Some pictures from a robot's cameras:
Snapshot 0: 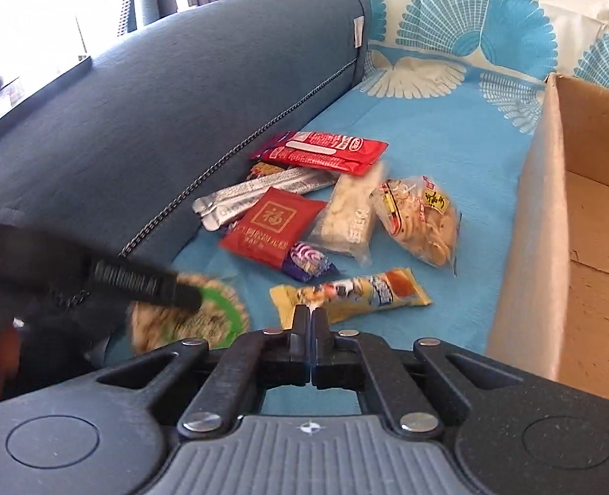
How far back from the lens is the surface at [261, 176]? That's 37.2 cm.
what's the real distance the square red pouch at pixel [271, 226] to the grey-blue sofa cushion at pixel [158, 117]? It's about 13.3 cm.
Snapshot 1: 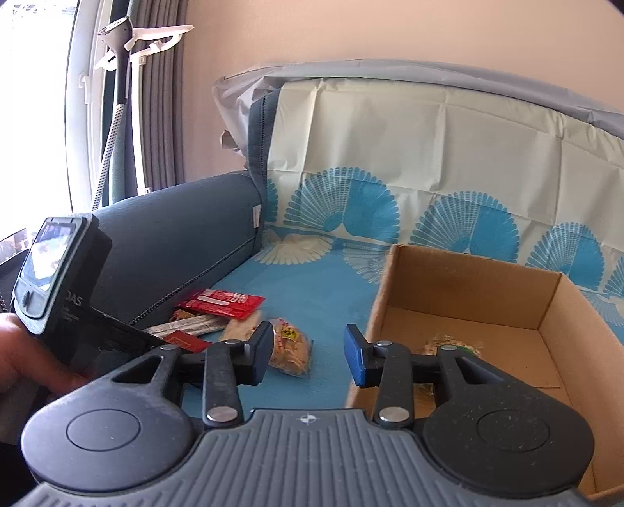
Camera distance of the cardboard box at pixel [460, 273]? It's about 37.0 cm away.
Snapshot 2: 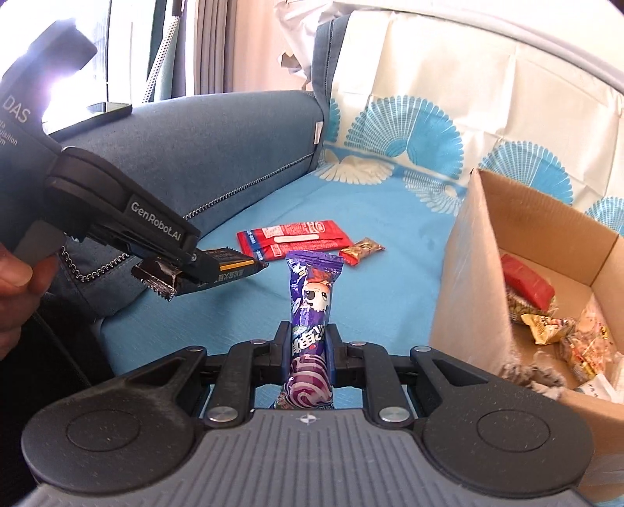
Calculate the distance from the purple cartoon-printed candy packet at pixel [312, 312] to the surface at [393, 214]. They're about 37.2 cm apart.
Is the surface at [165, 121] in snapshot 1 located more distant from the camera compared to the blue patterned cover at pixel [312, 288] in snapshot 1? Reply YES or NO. YES
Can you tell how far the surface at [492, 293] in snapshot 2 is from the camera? It's about 12.6 cm away.
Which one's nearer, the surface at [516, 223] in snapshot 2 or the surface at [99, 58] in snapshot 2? Looks like the surface at [516, 223] in snapshot 2.
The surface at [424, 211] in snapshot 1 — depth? I'd say 60.3 cm.
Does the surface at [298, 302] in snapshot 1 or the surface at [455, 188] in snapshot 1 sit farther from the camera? The surface at [455, 188] in snapshot 1 is the farther one.
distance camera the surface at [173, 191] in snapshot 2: Looks like 30.1 cm.
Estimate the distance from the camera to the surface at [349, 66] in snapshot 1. About 59.9 cm from the camera.
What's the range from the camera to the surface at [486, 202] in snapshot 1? Roughly 55.7 cm.
